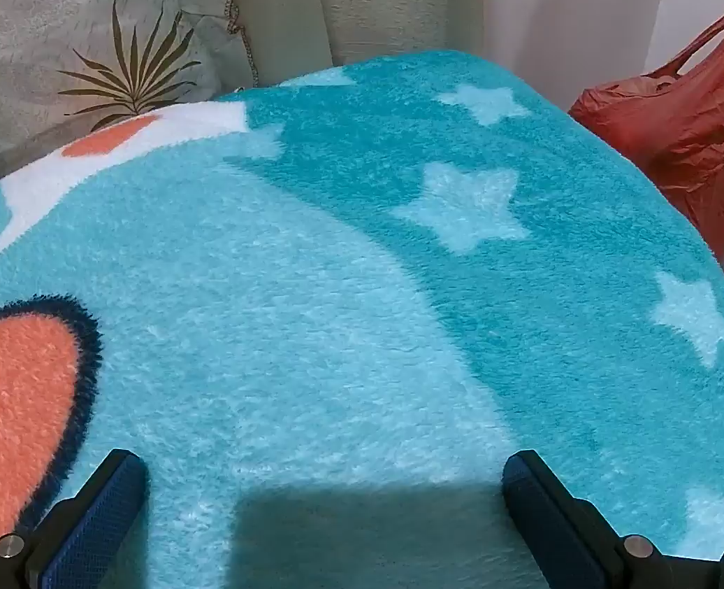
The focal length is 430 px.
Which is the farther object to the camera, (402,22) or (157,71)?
(402,22)

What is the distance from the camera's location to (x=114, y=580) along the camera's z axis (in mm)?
66

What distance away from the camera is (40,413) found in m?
0.084

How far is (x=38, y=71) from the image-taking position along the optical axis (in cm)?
17.9

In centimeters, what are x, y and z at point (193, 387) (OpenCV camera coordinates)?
(-3.8, 2.0, 9.0)

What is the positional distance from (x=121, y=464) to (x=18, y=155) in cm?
22.6

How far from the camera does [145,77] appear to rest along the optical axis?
9.01 inches

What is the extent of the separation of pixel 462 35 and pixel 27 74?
32.9 cm

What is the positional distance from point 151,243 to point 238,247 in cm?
2.8

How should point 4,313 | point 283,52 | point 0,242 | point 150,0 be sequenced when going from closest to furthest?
point 4,313 → point 0,242 → point 150,0 → point 283,52

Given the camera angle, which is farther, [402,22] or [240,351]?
[402,22]

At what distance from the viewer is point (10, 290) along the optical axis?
110 mm

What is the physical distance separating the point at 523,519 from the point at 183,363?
0.083 m

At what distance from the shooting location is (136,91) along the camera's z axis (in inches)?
9.06

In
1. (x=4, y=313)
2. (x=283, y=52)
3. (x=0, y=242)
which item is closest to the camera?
(x=4, y=313)

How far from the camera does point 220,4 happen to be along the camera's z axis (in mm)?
229

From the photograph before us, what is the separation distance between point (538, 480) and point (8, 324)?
15.1 cm

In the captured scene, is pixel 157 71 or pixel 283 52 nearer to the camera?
pixel 157 71

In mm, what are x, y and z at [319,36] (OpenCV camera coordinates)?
(-26, -187, 271)

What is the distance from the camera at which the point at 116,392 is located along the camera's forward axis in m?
0.088

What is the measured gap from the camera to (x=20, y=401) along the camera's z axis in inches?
3.37

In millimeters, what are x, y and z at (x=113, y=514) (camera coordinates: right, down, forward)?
(-50, 44, 68)
